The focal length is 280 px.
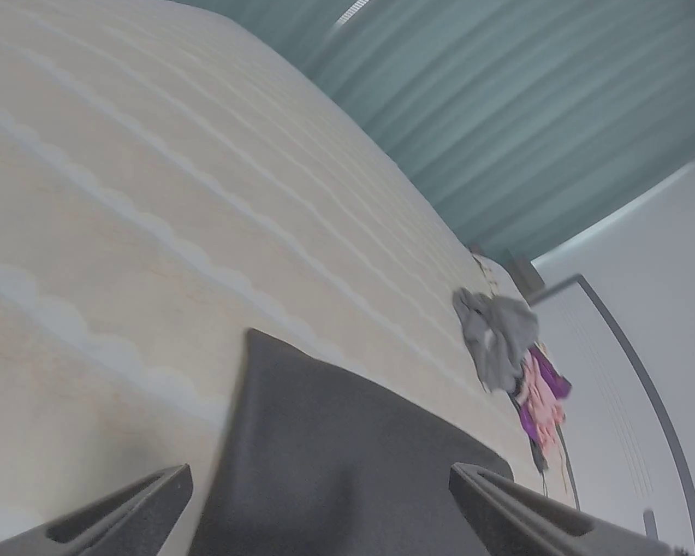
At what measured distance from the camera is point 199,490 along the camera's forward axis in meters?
0.08

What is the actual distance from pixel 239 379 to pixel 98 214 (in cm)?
12.0

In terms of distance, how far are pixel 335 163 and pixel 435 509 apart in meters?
0.49

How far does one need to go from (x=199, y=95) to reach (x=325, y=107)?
0.59 meters

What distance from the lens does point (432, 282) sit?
0.49 metres

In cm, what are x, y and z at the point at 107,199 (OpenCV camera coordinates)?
(-13.4, -5.2, 12.9)

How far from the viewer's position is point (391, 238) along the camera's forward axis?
1.506 ft

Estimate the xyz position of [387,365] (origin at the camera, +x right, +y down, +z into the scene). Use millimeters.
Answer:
(36, 76, 240)

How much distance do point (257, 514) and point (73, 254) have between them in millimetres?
145

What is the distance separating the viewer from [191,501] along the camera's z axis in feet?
0.26

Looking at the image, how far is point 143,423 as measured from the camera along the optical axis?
8.5cm

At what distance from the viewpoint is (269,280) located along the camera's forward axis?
191 mm

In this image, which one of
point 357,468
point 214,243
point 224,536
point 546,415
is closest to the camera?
point 224,536

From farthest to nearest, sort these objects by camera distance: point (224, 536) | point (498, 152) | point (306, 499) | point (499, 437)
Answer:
1. point (498, 152)
2. point (499, 437)
3. point (306, 499)
4. point (224, 536)

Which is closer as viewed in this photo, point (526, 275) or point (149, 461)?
point (149, 461)

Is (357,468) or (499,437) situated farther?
(499,437)

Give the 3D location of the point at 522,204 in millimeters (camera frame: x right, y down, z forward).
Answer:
(995, -448, 1506)

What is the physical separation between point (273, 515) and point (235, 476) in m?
0.02

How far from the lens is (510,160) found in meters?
1.37

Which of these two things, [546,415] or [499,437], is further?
[546,415]

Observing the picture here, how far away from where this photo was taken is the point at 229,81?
37.1cm

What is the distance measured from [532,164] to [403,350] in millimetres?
1582

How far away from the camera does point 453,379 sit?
0.34 m
